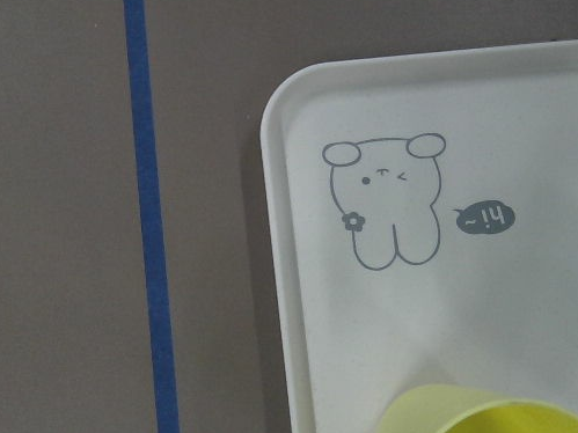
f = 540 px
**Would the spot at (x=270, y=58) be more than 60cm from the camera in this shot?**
no

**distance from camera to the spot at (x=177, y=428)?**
24.4cm

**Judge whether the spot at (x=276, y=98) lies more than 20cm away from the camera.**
yes

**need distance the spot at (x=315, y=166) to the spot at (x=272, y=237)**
4.2cm

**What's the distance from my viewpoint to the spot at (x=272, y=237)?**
24.6cm

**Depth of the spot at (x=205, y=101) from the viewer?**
26.3cm

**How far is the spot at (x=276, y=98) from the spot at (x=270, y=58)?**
2.8cm

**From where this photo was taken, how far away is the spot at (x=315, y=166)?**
26.0cm

